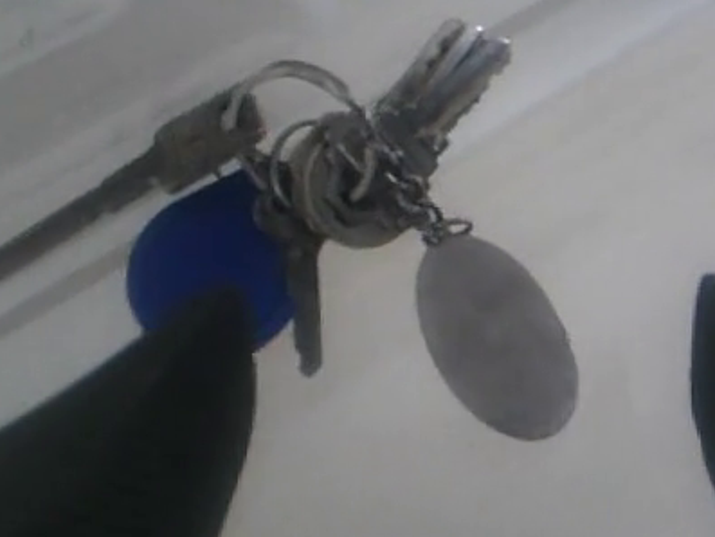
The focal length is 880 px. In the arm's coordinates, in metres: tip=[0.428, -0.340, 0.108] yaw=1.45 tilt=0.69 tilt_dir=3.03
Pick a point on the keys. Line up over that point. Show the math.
Keys: pixel (352, 181)
Spot straight below the gripper: (480, 413)
Gap right in the picture ≈ -0.025 m
Gap up in the picture ≈ 0.038 m
Picture right, in the arm's axes = (cos(yaw), sin(yaw)) = (cos(1.45), sin(1.45)) = (0.121, 0.993)
Picture up, in the arm's axes = (-sin(yaw), cos(yaw)) = (-0.993, 0.121)
Move = gap right * picture right + gap up * picture up = -0.025 * (0.121, 0.993) + 0.038 * (-0.993, 0.121) = (-0.041, -0.020) m
New position = tip + move = (0.428, -0.340) + (-0.041, -0.020) = (0.387, -0.360) m
Distance to move = sqrt((-0.041)^2 + (-0.020)^2) = 0.046 m
Lined up already (within 0.02 m)? 0.046 >= 0.02, so no
